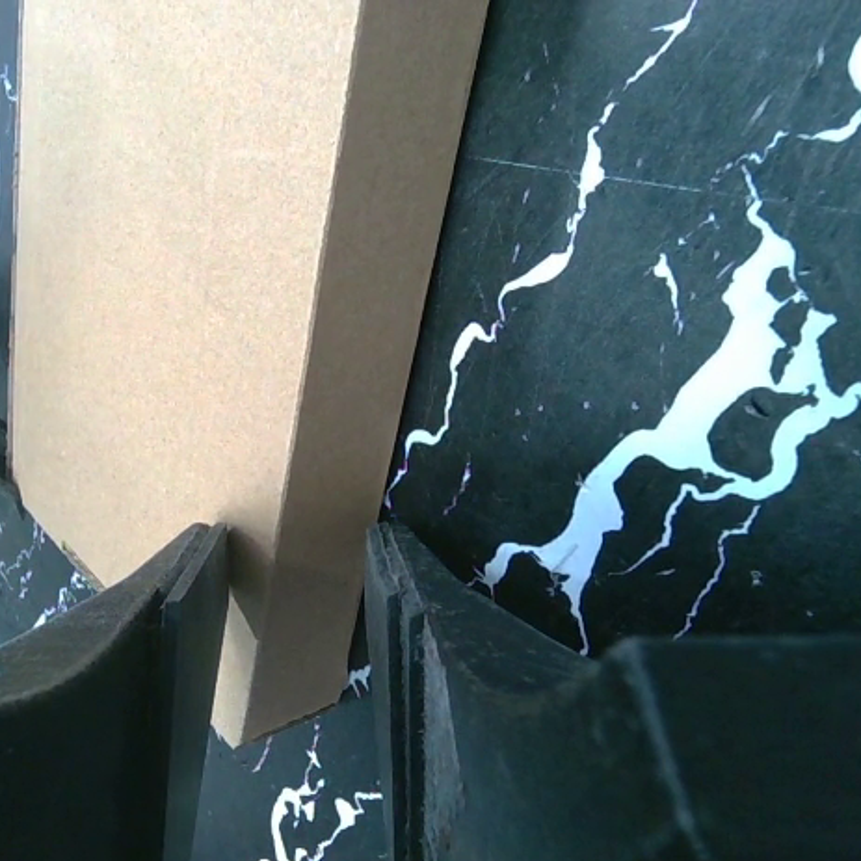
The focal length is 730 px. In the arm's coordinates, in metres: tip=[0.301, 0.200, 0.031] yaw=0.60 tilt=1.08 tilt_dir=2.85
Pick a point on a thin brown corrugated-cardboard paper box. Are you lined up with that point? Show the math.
Thin brown corrugated-cardboard paper box: at (233, 166)
Where the gripper would land if it went straight down: (296, 535)
Error right in the image ≈ -0.002 m
Error up in the image ≈ 0.070 m
Image right, in the arm's axes = (cos(yaw), sin(yaw)) = (cos(0.60), sin(0.60)) = (0.825, 0.565)
Image up, in the arm's axes = (-sin(yaw), cos(yaw)) = (-0.565, 0.825)
Move = error right × image right + error up × image up = -0.002 × (0.825, 0.565) + 0.070 × (-0.565, 0.825) = (-0.041, 0.057) m
New position = tip + move = (0.301, 0.200) + (-0.041, 0.057) = (0.260, 0.257) m
Length of the move = √((-0.041)² + 0.057²) = 0.070 m
Lined up (within 0.02 m)? 0.070 ≥ 0.02, so no
